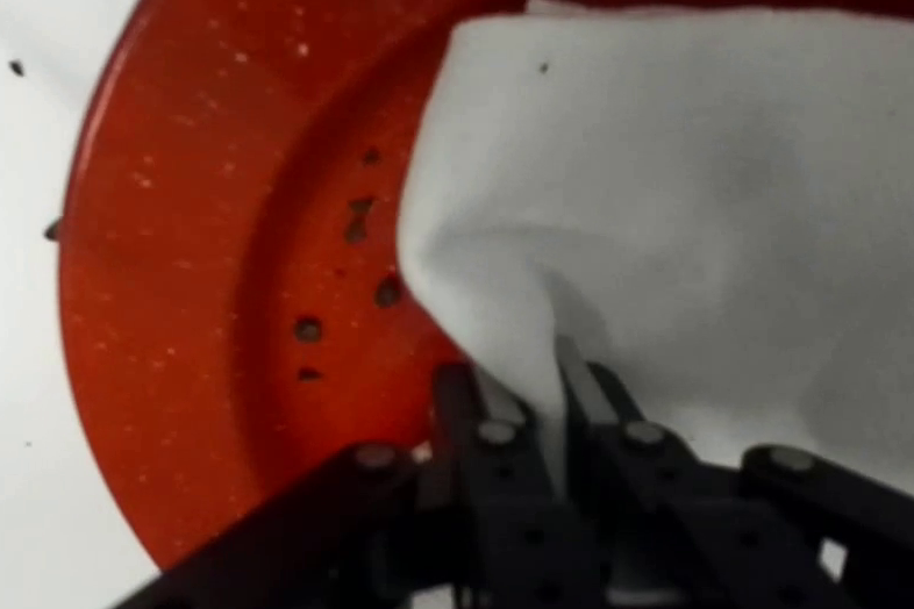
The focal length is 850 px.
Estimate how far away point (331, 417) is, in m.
0.179
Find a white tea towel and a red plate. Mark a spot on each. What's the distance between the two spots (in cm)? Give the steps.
White tea towel: pixel (769, 196), depth ≈ 14.6 cm
Red plate: pixel (251, 123), depth ≈ 14.4 cm
Gap in the image plane ≈ 8.9 cm
Depth gap = 14.6 - 14.4 = 0.2 cm
Straight-line distance = √(gap in the image plane² + depth gap²) = √(8.9² + 0.2²) = 8.9 cm
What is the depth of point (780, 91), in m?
0.137
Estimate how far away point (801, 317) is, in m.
0.155
